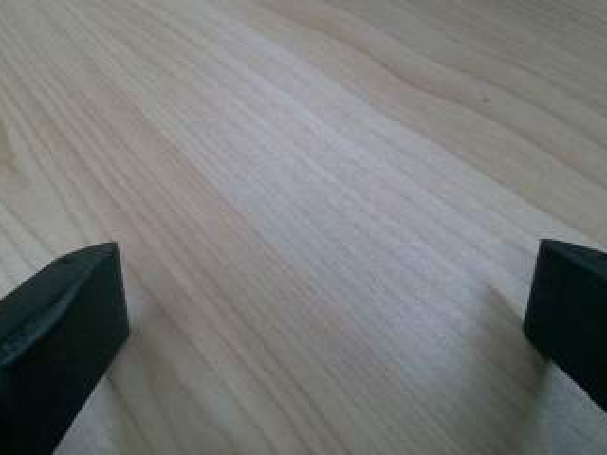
depth of the point at [190, 264] About 12.3 centimeters.
Depth of the point at [16, 215] from the viewer? About 12.7 centimeters.
From where this photo was taken, how far away is the point at [505, 190]? About 13.2 centimeters.
What's the depth of the point at [109, 78] in this frame? About 15.3 centimeters.
How far does the camera sit from the point at [414, 198]? About 13.2 centimeters.
For this image, determine the depth of the point at [501, 91]. About 15.0 centimeters.
i need the depth for the point at [433, 105] About 14.7 centimeters.
